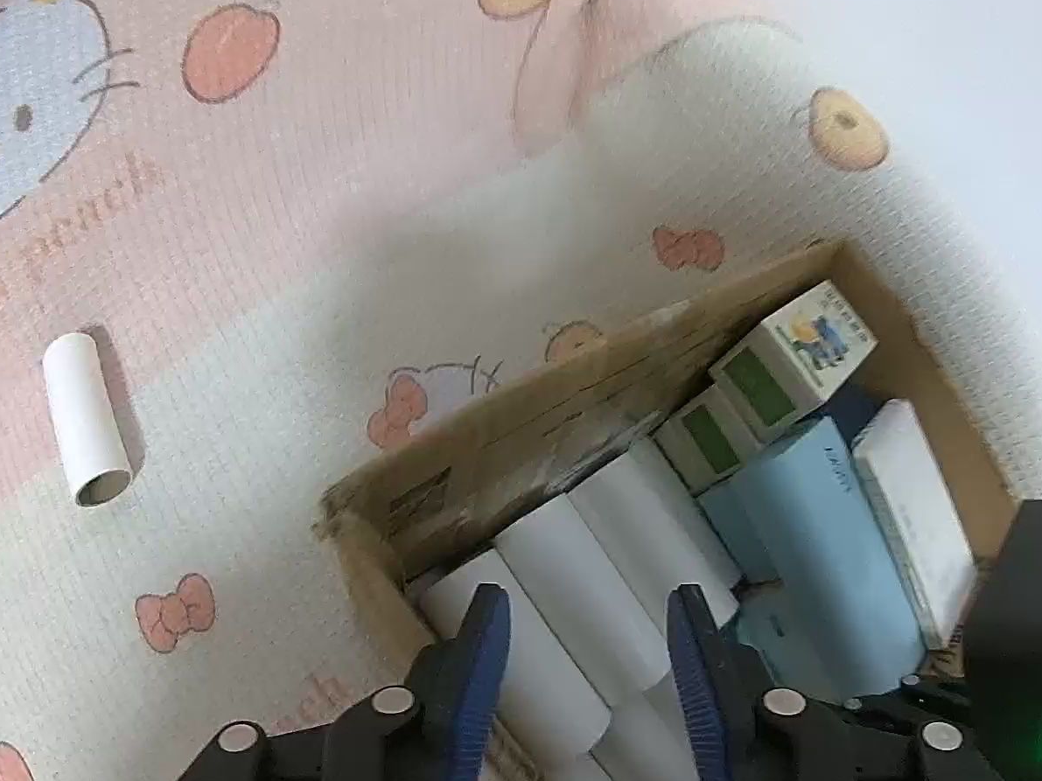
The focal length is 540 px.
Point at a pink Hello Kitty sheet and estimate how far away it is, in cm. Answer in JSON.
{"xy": [342, 154], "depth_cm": 30.1}
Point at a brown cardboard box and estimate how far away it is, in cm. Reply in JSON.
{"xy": [434, 498], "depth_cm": 15.3}
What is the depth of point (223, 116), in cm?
22.0
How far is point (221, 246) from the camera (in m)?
0.275
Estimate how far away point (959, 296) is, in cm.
24.5
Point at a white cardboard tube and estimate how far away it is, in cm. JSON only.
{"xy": [546, 549], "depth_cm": 24.6}
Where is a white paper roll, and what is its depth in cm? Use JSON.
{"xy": [555, 714], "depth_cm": 21.9}
